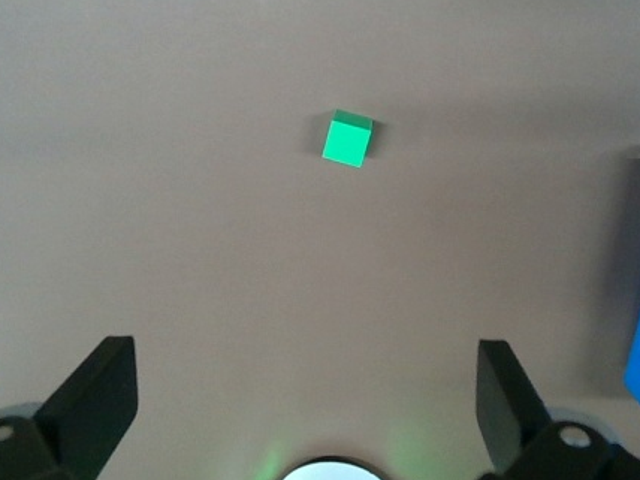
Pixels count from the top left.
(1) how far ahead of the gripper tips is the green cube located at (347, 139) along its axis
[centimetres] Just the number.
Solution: 33.5
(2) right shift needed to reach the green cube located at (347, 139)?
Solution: Yes.
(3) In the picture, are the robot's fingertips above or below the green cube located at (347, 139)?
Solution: Below.
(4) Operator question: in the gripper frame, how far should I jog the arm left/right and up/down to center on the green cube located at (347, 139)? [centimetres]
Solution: right: 1.3, up: 4.8
